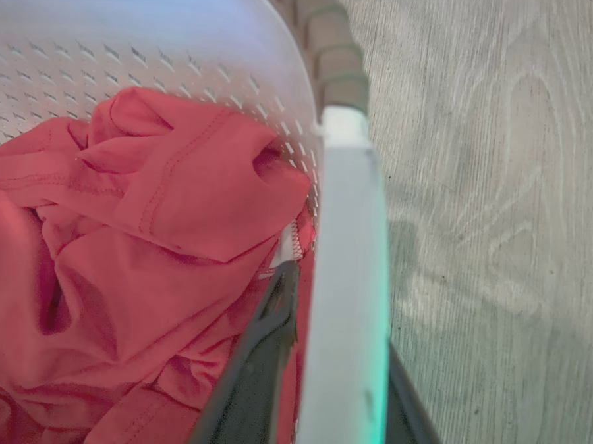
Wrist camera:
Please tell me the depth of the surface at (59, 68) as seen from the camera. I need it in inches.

Estimated at 5.6 in.

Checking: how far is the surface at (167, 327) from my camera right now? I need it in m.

About 0.141 m from the camera.

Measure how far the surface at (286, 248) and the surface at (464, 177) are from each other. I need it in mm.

They're about 138 mm apart.

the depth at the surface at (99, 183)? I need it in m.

It's about 0.148 m away.

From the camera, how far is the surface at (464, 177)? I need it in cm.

Around 21.0 cm.

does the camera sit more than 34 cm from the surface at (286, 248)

No.

